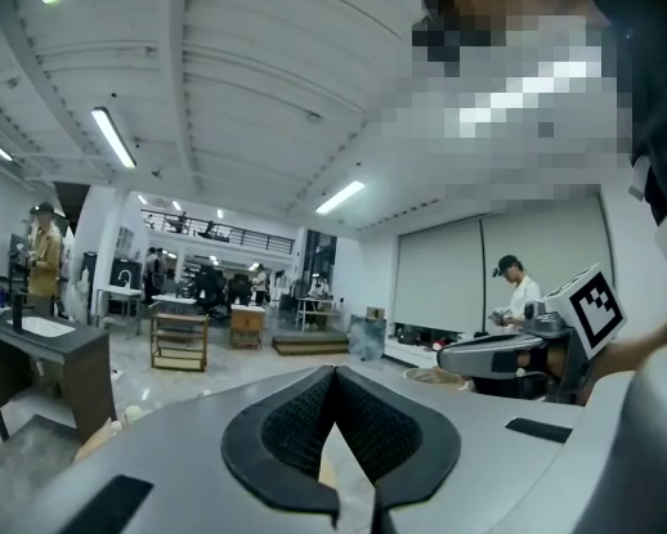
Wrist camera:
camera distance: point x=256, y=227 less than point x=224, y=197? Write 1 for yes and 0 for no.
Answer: 0
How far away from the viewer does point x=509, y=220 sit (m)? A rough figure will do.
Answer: 2.2 m
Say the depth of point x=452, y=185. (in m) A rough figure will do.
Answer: 2.5 m
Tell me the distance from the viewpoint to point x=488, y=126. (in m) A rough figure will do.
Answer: 1.4 m
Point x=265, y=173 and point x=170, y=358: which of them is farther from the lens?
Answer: point x=265, y=173
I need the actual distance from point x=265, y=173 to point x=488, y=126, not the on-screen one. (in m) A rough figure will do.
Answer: 2.9 m
